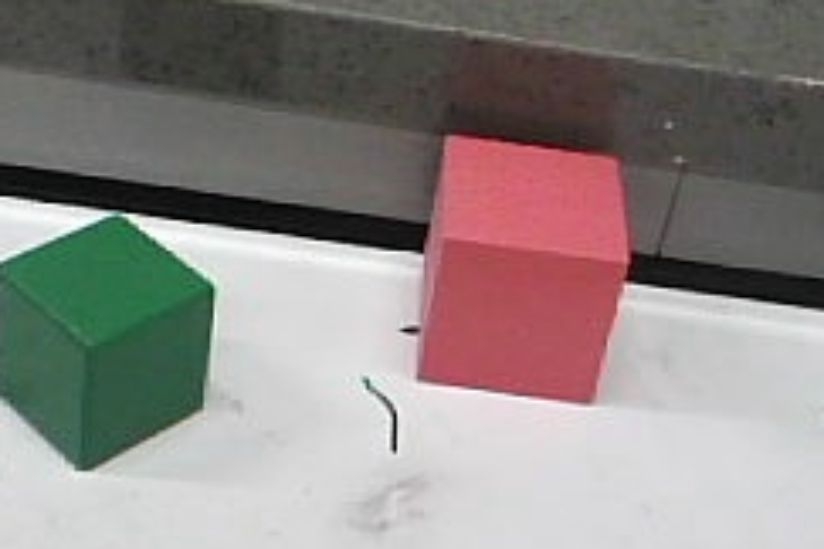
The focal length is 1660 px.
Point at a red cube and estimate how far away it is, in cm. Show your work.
Location: (523, 269)
Opposite edges: (508, 392), (543, 151)
Apparent size = sqrt((543 - 508)^2 + (392 - 151)^2) = 244 px
Real size: about 8.0 cm
Distance = focal length * real size / apparent size = 1660 * 8.0 / 244 = 54.4 cm
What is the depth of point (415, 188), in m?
0.59
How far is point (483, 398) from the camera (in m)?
0.54
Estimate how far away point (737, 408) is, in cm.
55.3
